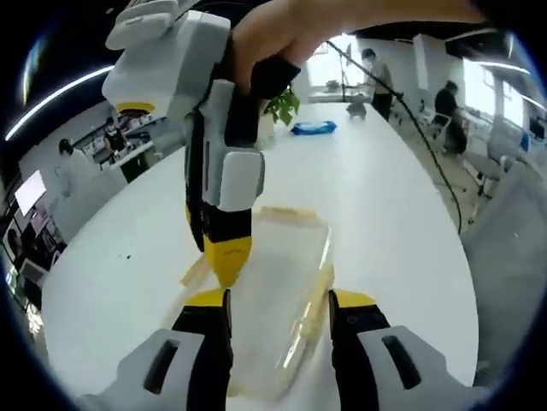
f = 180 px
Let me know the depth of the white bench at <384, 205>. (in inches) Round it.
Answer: About 11 in from the camera.
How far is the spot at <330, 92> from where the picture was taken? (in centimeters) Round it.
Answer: Maybe 345 cm.
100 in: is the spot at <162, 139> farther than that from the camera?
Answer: No
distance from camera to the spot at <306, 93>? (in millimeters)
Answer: That's 3798 mm.
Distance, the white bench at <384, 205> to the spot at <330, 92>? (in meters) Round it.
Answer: My estimate is 4.21 m.
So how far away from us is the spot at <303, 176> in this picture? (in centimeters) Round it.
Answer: I'd estimate 40 cm.
